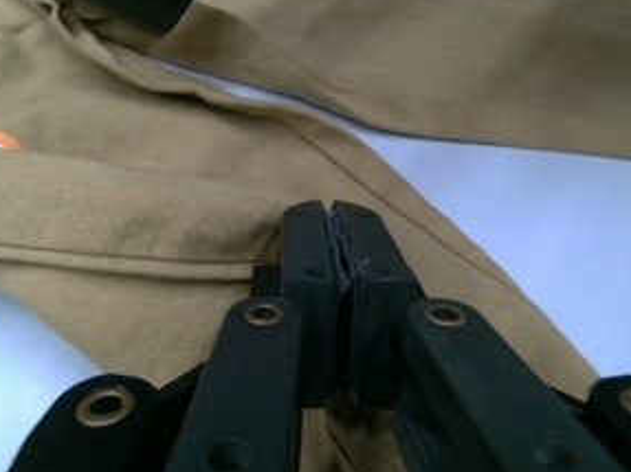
> What's the range from the camera to pixel <60, 251>?
[1] 62 millimeters
[2] 95 millimeters
2
> Checking: how far is pixel <300, 275> from my camera right now?
[1] 40 millimeters
[2] 79 millimeters
[3] 308 millimeters
[4] 156 millimeters
2
> what is distance of pixel <462, 192> to the camera
[1] 122 millimeters
[2] 198 millimeters
1
> How far would I have to move to get from pixel <150, 152> to pixel <42, 367> in a straight line?
[1] 61 millimeters
[2] 31 millimeters
[3] 16 millimeters
1
> How much distance lies between pixel <300, 275> and pixel <480, 34>, point to point?
[1] 125 millimeters
[2] 78 millimeters
1
> What is the true 3D distance from pixel <60, 262> to pixel <60, 251> in millimetres?
2 millimeters
> Camera distance of pixel <150, 152>?
[1] 89 millimeters
[2] 128 millimeters
2
> What's the z-distance of pixel <60, 262> from the camera?
[1] 47 millimeters
[2] 94 millimeters
[3] 24 millimeters
2
